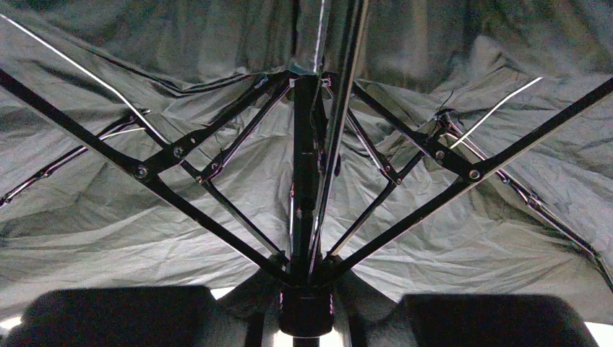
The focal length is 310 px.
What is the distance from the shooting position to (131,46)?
140 millimetres

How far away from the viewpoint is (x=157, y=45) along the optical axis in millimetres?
140
